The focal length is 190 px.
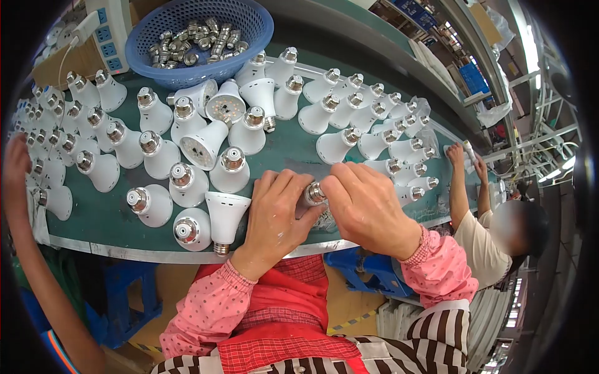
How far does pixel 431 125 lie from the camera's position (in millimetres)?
572

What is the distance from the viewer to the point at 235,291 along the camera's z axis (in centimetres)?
22.1

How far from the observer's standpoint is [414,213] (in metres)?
0.46

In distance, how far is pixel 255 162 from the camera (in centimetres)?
31.9

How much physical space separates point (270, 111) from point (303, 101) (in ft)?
0.33

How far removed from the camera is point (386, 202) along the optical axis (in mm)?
187

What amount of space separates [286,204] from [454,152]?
73.9cm

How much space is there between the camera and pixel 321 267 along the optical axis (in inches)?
19.13

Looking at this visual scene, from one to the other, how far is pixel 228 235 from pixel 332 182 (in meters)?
0.16

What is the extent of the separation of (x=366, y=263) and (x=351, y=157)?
0.68m

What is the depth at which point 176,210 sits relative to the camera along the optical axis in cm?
25.4

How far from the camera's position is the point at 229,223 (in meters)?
0.24

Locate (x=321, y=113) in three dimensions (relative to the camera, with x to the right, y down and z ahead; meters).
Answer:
(0.048, -0.142, 0.334)

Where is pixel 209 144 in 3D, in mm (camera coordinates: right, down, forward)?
(-118, -64, 240)

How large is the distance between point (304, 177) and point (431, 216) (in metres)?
0.51

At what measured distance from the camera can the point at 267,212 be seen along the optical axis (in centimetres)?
22.9

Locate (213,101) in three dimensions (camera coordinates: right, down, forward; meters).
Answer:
(-0.130, -0.141, 0.261)

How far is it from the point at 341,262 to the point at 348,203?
93.2 centimetres
